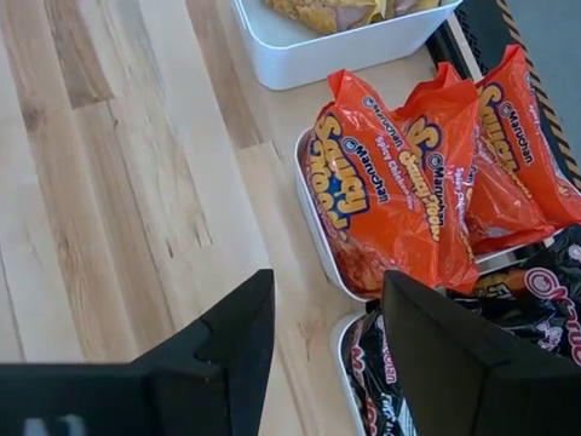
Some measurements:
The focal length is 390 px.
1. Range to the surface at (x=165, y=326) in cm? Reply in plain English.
Somewhere near 33.8 centimetres.
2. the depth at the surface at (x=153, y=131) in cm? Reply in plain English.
36.9 centimetres.
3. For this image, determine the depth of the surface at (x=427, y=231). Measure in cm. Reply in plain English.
Somewhere near 22.0 centimetres.
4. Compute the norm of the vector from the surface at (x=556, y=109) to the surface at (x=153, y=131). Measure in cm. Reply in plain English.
Roughly 153.6 centimetres.
